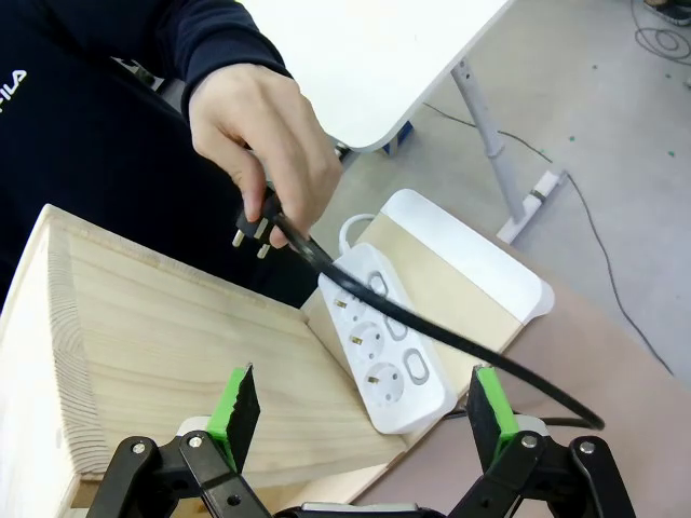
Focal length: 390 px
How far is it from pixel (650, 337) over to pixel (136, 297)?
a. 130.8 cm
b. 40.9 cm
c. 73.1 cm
a
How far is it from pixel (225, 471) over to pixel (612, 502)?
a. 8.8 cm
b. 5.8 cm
a
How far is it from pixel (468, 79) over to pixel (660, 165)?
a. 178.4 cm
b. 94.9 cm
b
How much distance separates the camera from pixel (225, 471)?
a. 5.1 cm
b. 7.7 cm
b
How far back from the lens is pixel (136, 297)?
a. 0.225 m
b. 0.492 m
a
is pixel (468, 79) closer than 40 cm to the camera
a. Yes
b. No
b
